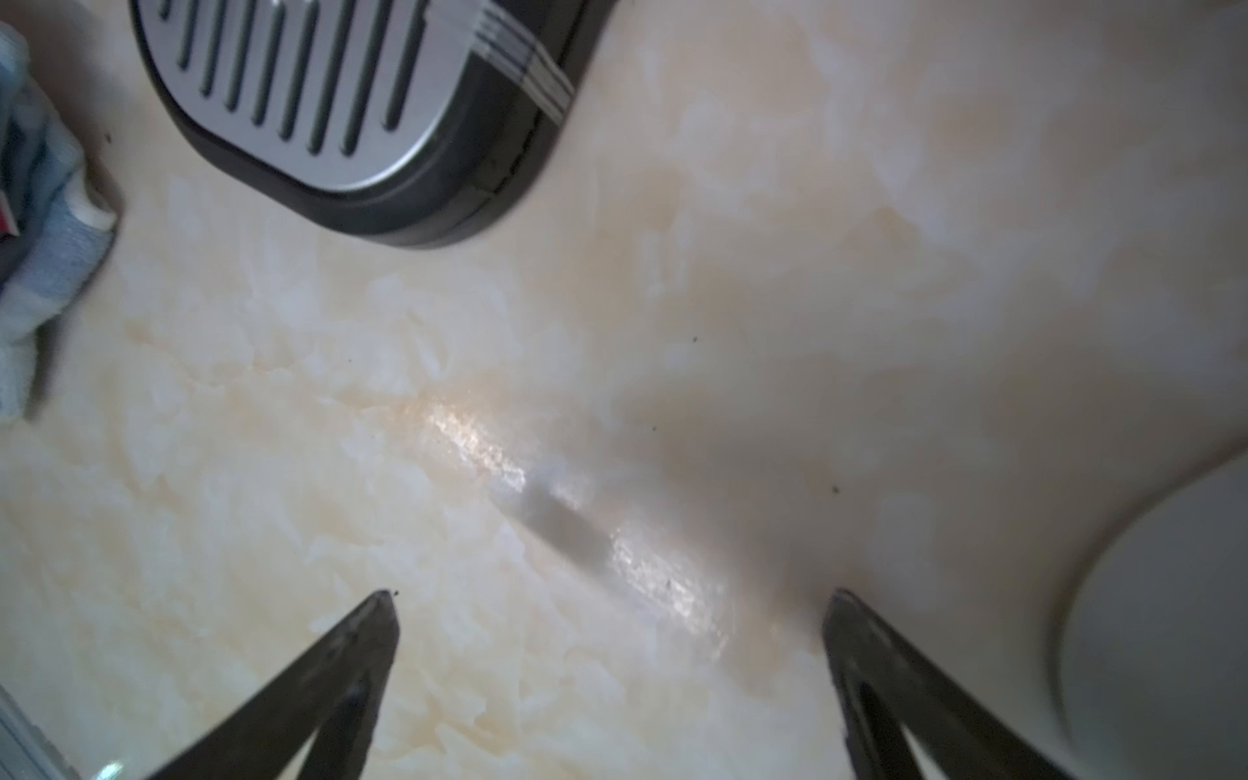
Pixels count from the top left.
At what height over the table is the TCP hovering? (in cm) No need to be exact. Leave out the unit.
2

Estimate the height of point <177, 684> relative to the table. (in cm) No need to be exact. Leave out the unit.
0

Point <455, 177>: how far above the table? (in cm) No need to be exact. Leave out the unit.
2

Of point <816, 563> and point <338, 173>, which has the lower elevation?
point <816, 563>

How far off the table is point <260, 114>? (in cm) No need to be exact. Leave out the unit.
2

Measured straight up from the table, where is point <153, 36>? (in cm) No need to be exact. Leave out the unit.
2

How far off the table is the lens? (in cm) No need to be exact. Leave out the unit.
10

